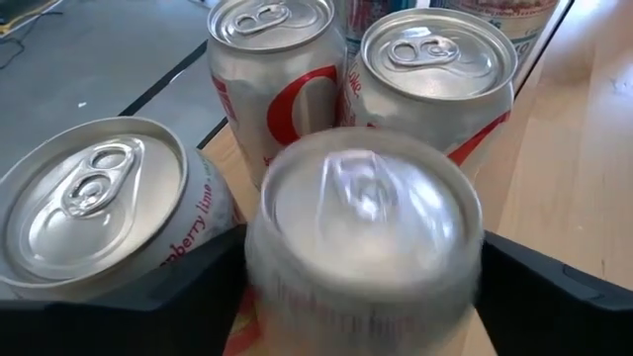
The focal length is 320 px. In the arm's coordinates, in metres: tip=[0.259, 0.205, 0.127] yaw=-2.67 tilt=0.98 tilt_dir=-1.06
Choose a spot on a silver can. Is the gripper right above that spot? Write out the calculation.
Silver can: pixel (275, 50)
Going straight down, the gripper lands at: (349, 237)
Gap right in the picture ≈ -0.025 m
Gap up in the picture ≈ 0.064 m
Picture right, in the arm's axes = (cos(yaw), sin(yaw)) = (cos(-2.67), sin(-2.67)) = (-0.891, -0.454)
Picture up, in the arm's axes = (-sin(yaw), cos(yaw)) = (0.454, -0.891)
Move = gap right · picture right + gap up · picture up = -0.025 · (-0.891, -0.454) + 0.064 · (0.454, -0.891) = (0.051, -0.046) m
Goal = tip + move = (0.259, 0.205) + (0.051, -0.046) = (0.310, 0.159) m
Distance to move = √(0.051² + (-0.046)²) = 0.069 m
Lined up (within 0.02 m)? 0.069 ≥ 0.02, so no
